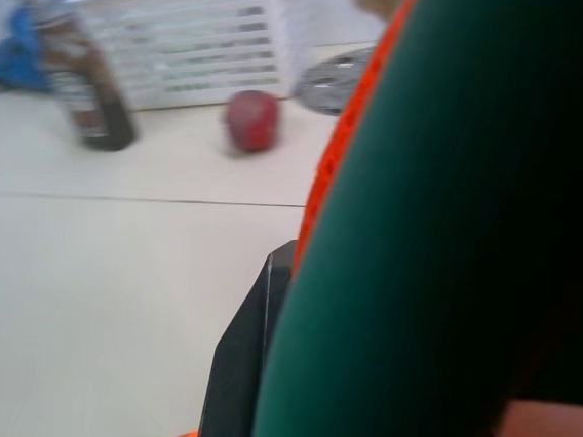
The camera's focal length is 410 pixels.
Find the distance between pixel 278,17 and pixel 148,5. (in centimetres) 14 cm
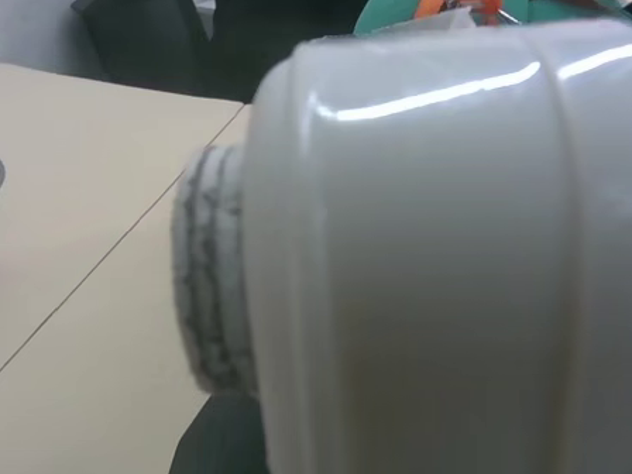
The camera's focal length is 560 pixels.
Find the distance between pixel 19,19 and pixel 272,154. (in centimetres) 98 cm
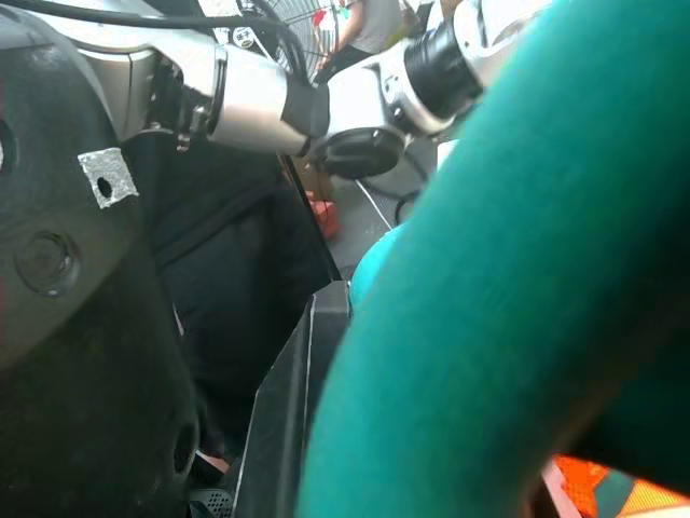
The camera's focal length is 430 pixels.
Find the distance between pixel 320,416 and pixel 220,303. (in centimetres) 54 cm
